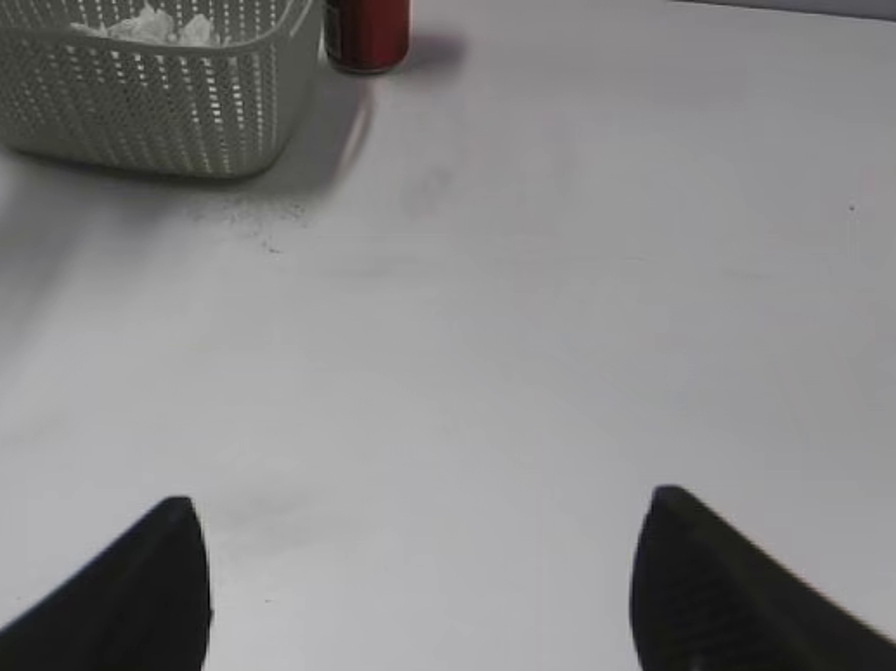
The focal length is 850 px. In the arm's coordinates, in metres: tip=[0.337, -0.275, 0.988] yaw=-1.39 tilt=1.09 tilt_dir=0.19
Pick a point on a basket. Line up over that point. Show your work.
Basket: at (137, 97)
Going straight down, the gripper lands: below the picture
Error right in the picture ≈ -0.135 m
Error up in the picture ≈ 0.308 m
Picture right, in the arm's axes = (cos(yaw), sin(yaw)) = (cos(-1.39), sin(-1.39)) = (0.180, -0.984)
Picture up, in the arm's axes = (-sin(yaw), cos(yaw)) = (0.984, 0.180)
Move = error right · picture right + error up · picture up = -0.135 · (0.180, -0.984) + 0.308 · (0.984, 0.180) = (0.279, 0.188) m
Goal = tip + move = (0.337, -0.275) + (0.279, 0.188) = (0.616, -0.087) m
Distance to move = √(0.279² + 0.188²) = 0.336 m
Lined up before the move (within 0.02 m)? 0.336 ≥ 0.02, so no
